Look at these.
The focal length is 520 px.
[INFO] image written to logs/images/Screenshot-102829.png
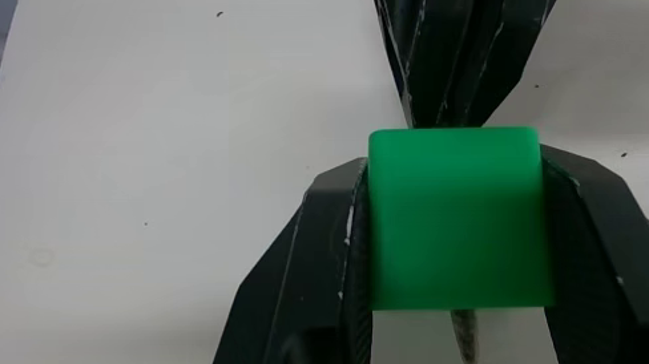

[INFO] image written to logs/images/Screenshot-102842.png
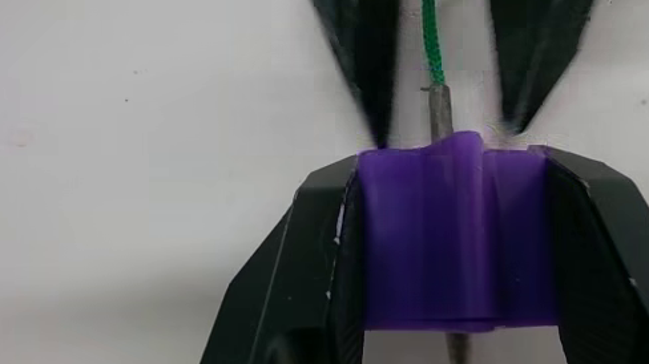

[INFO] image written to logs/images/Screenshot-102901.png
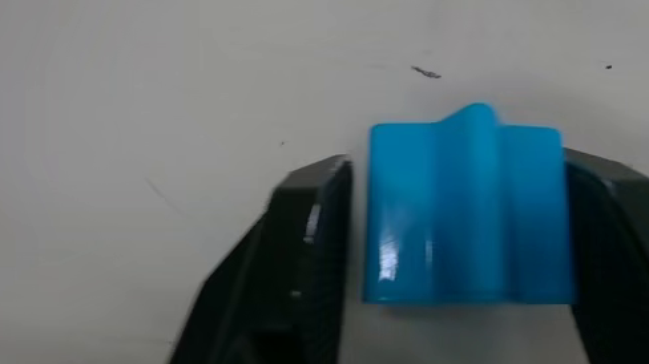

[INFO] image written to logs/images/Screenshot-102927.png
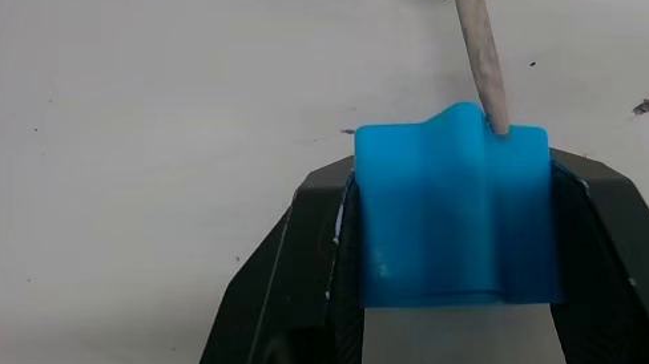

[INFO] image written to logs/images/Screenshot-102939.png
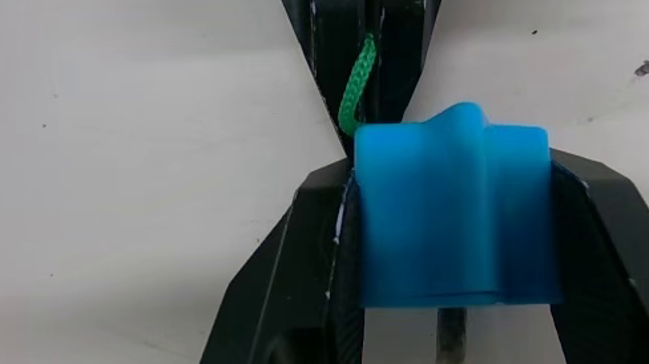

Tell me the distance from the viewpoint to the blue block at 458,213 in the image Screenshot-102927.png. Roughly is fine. Around 8 cm.
